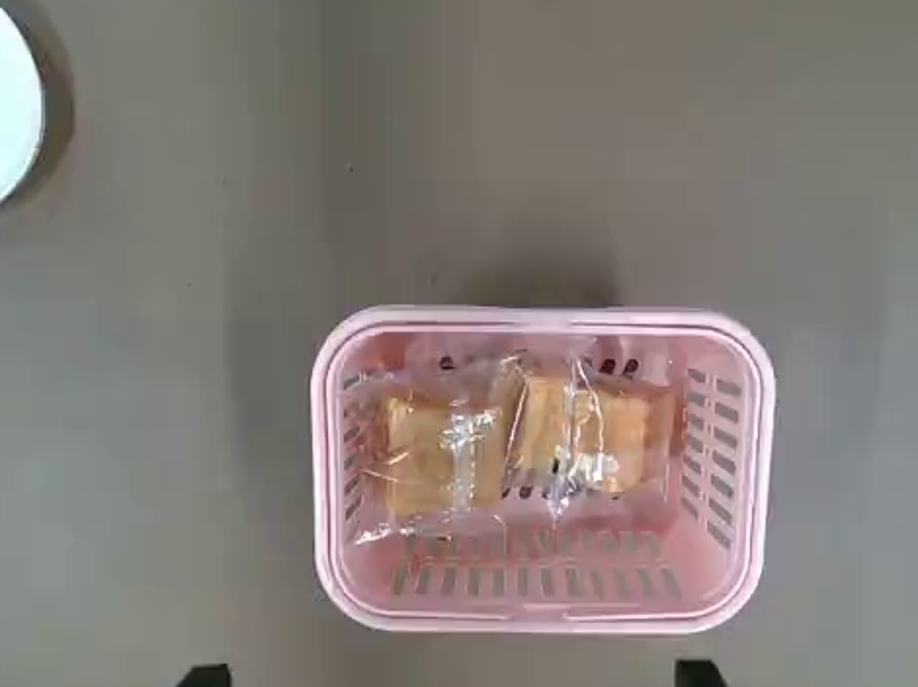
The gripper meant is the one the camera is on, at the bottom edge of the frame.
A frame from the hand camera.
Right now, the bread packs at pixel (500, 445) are 334 mm from the gripper tips.
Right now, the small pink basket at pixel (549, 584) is 371 mm from the gripper tips.
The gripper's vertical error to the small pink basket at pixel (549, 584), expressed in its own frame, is 112 mm down.
